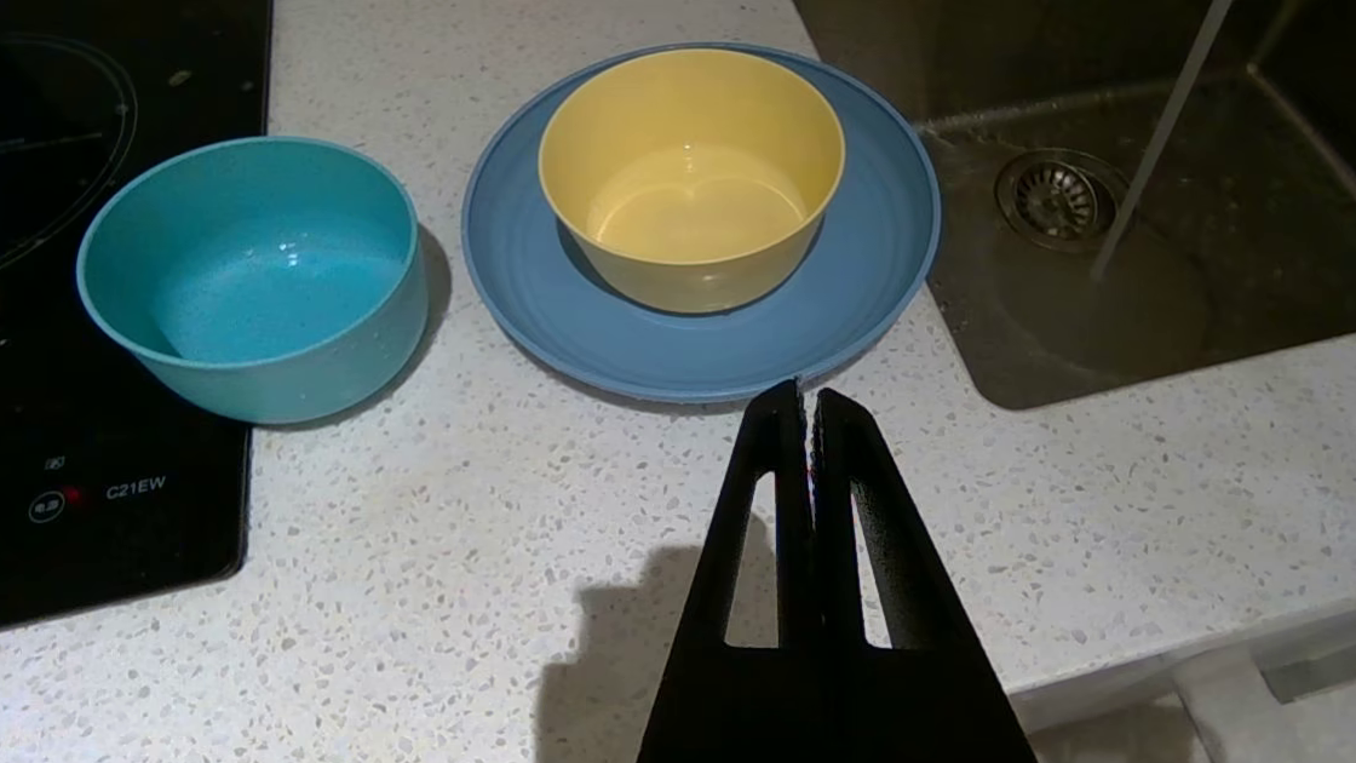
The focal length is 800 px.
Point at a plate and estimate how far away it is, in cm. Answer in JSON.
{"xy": [643, 353], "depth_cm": 33.4}
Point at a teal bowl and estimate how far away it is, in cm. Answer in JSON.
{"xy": [251, 274], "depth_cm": 34.4}
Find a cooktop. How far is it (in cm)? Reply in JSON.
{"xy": [95, 82], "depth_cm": 41.7}
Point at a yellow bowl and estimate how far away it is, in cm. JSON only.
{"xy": [691, 149], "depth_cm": 37.8}
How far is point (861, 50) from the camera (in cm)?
63.2
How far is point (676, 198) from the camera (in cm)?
37.5
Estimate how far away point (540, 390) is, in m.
0.336
